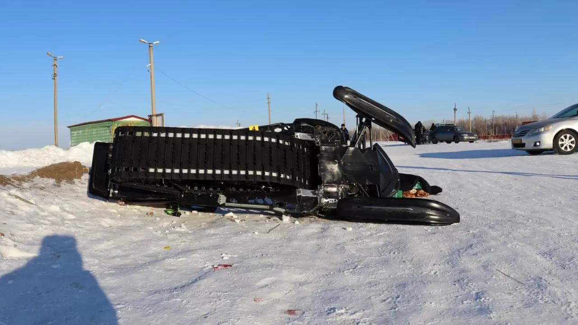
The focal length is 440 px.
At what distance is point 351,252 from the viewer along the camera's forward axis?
13.4 ft

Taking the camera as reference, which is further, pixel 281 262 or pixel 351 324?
pixel 281 262

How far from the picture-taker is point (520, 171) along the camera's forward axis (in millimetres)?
9352

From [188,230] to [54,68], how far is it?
33.2 m

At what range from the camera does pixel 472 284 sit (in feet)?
10.3

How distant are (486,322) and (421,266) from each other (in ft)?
3.51

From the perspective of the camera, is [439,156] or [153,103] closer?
[439,156]

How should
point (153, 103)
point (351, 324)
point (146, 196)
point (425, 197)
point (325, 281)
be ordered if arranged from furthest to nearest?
point (153, 103) > point (425, 197) > point (146, 196) > point (325, 281) > point (351, 324)

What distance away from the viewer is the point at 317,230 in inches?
197

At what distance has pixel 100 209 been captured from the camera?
5.77 metres

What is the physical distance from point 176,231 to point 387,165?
119 inches

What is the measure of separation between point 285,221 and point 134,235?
1.81m

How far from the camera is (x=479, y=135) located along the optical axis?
5997 centimetres

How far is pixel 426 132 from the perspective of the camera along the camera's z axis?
34.3 metres

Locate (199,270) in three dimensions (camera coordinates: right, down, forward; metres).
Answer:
(-0.72, 0.87, 3.52)

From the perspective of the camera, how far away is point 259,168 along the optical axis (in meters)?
4.87

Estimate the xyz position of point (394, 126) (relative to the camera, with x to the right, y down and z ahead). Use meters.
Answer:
(1.40, -0.48, 5.77)

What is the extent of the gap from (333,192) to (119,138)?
2.61 meters

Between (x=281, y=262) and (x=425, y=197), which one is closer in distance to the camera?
(x=281, y=262)

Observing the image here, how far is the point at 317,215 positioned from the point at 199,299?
322 centimetres

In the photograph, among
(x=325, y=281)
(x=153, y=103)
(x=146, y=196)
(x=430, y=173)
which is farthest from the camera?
(x=153, y=103)

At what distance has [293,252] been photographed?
13.4 ft

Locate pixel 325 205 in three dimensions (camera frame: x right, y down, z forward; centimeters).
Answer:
(46, 54, 548)
